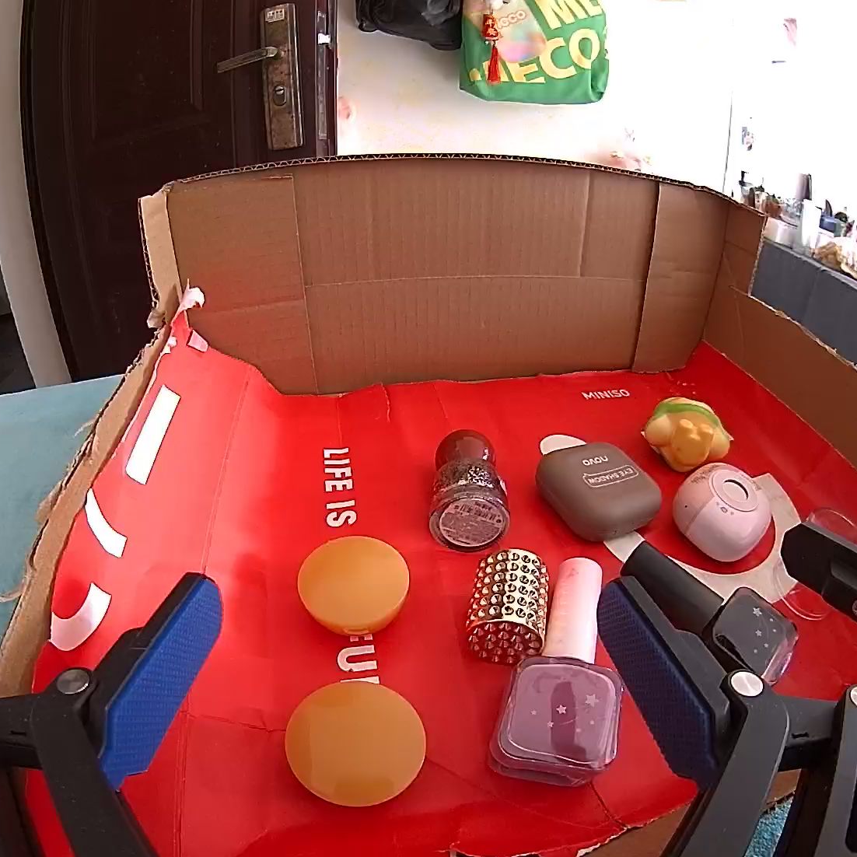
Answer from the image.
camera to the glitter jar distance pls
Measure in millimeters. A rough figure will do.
174 millimetres

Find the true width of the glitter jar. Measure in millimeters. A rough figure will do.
27 millimetres

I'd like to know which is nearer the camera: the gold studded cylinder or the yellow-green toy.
the gold studded cylinder

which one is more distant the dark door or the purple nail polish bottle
the dark door

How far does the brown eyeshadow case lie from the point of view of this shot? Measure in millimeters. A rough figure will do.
185 millimetres

